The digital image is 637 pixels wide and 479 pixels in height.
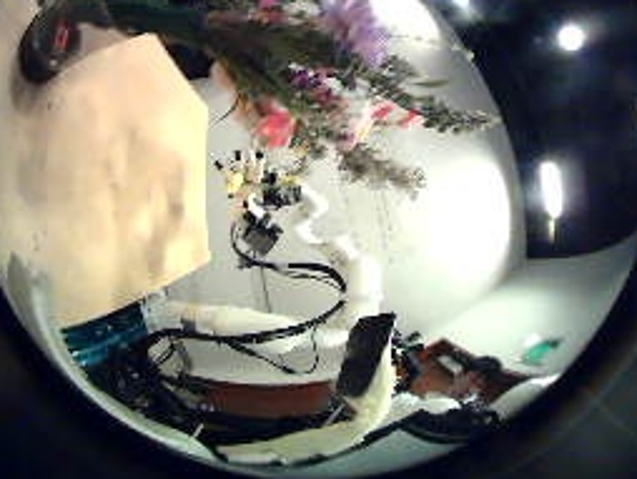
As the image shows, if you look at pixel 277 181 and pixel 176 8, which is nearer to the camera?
pixel 176 8

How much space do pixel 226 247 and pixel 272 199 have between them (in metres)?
1.018

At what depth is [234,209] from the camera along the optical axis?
1.337ft

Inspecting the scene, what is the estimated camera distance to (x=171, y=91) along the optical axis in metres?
0.407

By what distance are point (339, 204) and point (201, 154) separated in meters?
0.914

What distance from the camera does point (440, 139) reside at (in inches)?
52.95

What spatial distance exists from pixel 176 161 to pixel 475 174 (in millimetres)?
2187

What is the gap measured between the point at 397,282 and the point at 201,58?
7.432ft

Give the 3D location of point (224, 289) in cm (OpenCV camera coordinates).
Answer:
(-63.2, 40.7, 135.8)

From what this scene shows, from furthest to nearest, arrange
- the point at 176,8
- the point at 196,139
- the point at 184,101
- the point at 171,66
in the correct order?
the point at 196,139 > the point at 184,101 > the point at 171,66 > the point at 176,8

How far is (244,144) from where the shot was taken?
1.189 m

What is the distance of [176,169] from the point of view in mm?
558

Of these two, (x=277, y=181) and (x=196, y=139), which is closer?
(x=277, y=181)

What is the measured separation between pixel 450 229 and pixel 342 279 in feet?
4.461

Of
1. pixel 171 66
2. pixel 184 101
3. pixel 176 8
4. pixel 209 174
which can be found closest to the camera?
pixel 176 8

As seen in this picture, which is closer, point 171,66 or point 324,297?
point 171,66

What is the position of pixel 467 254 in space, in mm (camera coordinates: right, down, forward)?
(1276, 288, 1533)

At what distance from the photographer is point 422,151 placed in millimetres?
1340

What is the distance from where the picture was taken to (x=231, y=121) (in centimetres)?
114.7

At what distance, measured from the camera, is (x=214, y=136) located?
1.156m

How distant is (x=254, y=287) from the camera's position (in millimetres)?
1372

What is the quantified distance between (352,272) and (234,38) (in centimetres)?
53.5

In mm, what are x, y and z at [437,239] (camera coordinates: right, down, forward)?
(927, 86, 1460)
